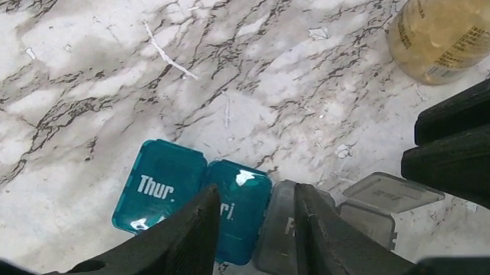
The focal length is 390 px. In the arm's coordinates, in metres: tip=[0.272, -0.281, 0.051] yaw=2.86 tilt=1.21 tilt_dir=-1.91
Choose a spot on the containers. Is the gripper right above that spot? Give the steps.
Containers: pixel (157, 187)
Where the gripper would land: (254, 199)
Offset right in the picture ≈ -0.039 m
Offset up in the picture ≈ 0.004 m
Picture right, in the arm's axes = (cos(yaw), sin(yaw)) = (cos(2.86), sin(2.86)) = (-0.961, 0.278)
Picture up, in the arm's axes = (-sin(yaw), cos(yaw)) = (-0.278, -0.961)
Move = offset right × picture right + offset up × picture up = -0.039 × (-0.961, 0.278) + 0.004 × (-0.278, -0.961) = (0.036, -0.015) m
Goal = tip + move = (0.272, -0.281) + (0.036, -0.015) = (0.308, -0.296) m
Length of the move = √(0.036² + (-0.015)²) = 0.039 m
Lined up (within 0.02 m)? 0.039 ≥ 0.02, so no
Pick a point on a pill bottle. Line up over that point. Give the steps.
Pill bottle: pixel (463, 9)
Where the gripper would land: (254, 199)
Offset right in the picture ≈ 0.086 m
Offset up in the picture ≈ 0.077 m
Picture right, in the arm's axes = (cos(yaw), sin(yaw)) = (cos(2.86), sin(2.86)) = (-0.961, 0.278)
Picture up, in the arm's axes = (-sin(yaw), cos(yaw)) = (-0.278, -0.961)
Move = offset right × picture right + offset up × picture up = 0.086 × (-0.961, 0.278) + 0.077 × (-0.278, -0.961) = (-0.104, -0.050) m
Goal = tip + move = (0.272, -0.281) + (-0.104, -0.050) = (0.168, -0.331) m
Length of the move = √((-0.104)² + (-0.050)²) = 0.115 m
Lined up already (within 0.02 m)? 0.115 ≥ 0.02, so no
